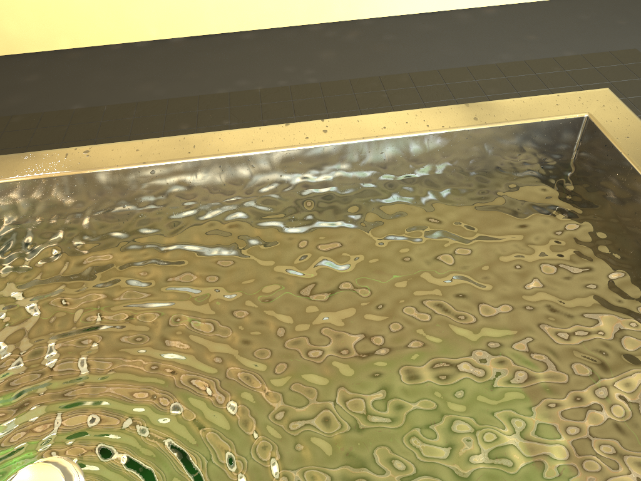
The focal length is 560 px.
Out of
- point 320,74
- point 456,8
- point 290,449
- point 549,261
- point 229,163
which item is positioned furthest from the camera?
point 456,8

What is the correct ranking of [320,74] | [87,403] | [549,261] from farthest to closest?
1. [320,74]
2. [549,261]
3. [87,403]

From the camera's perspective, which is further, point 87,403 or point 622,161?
point 622,161

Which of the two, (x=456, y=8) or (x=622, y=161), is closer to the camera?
(x=622, y=161)

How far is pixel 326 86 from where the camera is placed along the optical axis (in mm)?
2830

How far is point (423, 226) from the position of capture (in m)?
1.11

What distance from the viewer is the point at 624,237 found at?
1.06 metres

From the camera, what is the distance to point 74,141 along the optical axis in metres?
2.57

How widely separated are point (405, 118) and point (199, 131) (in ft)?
5.23

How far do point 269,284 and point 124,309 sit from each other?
0.86ft

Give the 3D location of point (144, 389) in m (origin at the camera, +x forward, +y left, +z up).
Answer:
(0.87, 0.27, -0.25)

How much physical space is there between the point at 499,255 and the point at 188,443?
637mm

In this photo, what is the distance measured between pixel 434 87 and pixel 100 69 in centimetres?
184

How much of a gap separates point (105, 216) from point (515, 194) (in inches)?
34.2

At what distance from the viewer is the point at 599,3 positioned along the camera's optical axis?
11.2ft

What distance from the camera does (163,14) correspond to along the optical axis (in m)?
3.25

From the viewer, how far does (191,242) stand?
1.12m

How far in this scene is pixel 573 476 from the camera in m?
0.74

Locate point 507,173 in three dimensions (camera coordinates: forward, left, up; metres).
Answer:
(1.22, -0.41, 0.13)

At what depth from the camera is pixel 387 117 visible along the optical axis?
1.20 meters

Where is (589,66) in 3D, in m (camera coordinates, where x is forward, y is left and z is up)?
(2.84, -1.38, 0.85)

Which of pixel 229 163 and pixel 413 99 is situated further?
pixel 413 99

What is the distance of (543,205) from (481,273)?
25 centimetres
